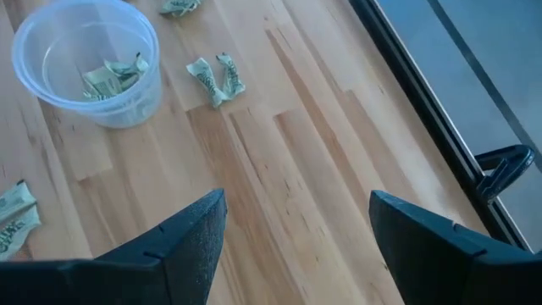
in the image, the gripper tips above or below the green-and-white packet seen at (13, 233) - above
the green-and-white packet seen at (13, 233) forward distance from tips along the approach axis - 11 cm
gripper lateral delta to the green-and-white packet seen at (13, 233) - left: 25 cm
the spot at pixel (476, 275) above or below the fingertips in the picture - below
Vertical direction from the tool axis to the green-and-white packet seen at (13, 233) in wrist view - down
